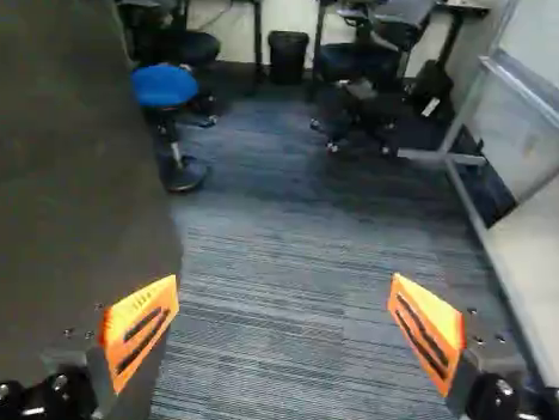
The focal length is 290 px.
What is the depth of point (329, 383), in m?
0.96
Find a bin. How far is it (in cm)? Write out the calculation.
Location: (286, 44)
Endpoints: (271, 58), (305, 58)
Size in pixels = 305 - 271 = 34 px
Physical size ≈ 31.4 cm
Distance = focal length × physical size / size in pixels = 290 × 31.4 / 34 = 267.8 cm
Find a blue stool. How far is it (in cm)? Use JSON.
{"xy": [164, 89], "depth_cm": 125.6}
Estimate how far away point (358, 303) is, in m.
1.17
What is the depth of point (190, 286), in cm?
119.1
